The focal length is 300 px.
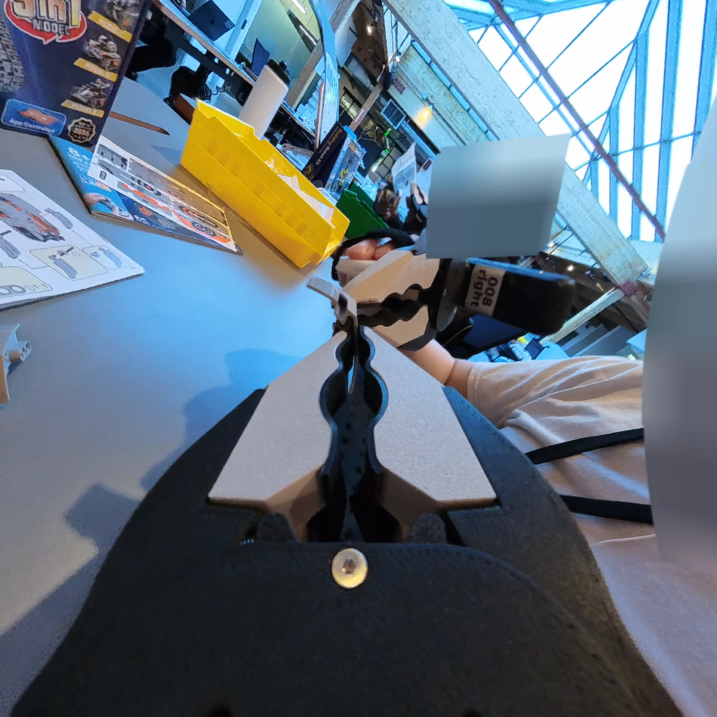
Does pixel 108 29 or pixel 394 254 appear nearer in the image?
pixel 394 254

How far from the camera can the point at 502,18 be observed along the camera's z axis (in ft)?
15.327

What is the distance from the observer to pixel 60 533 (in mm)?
144

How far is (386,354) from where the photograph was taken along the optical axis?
4.43 inches

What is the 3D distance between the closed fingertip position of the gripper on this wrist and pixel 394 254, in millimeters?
63

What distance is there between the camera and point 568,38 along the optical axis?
16.280ft

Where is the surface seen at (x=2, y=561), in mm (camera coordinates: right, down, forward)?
(-150, 86, 127)

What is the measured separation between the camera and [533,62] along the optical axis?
4866 millimetres

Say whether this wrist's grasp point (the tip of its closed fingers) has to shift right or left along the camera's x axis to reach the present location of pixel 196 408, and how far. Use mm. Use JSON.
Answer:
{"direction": "left", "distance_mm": 127}

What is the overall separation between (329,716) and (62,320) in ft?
0.904

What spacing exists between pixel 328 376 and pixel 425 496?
0.049 metres

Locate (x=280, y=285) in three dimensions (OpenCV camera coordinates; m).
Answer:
(-0.124, -0.116, 0.479)

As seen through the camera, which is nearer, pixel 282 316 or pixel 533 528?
pixel 533 528

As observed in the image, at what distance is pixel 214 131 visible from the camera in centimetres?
48.3

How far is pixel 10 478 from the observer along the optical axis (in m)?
0.144

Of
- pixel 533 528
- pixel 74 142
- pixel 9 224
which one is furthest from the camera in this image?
pixel 74 142

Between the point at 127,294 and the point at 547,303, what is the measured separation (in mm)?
343

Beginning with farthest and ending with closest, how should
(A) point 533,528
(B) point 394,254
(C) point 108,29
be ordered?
(C) point 108,29
(B) point 394,254
(A) point 533,528

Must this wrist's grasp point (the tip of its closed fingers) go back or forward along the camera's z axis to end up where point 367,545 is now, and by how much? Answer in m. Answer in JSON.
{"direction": "back", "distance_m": 0.100}

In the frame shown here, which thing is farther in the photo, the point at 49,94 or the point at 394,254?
the point at 49,94

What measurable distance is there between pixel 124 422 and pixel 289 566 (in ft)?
0.657

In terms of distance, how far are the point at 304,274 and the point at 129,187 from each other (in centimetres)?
28.0

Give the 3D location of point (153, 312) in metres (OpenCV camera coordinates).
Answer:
(-0.184, -0.041, 0.270)

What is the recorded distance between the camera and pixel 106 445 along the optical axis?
0.179 metres

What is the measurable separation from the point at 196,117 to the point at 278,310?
34.9cm

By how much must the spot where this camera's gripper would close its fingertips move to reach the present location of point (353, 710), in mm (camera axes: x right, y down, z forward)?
(0, 58, -116)

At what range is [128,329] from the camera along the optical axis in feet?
0.790
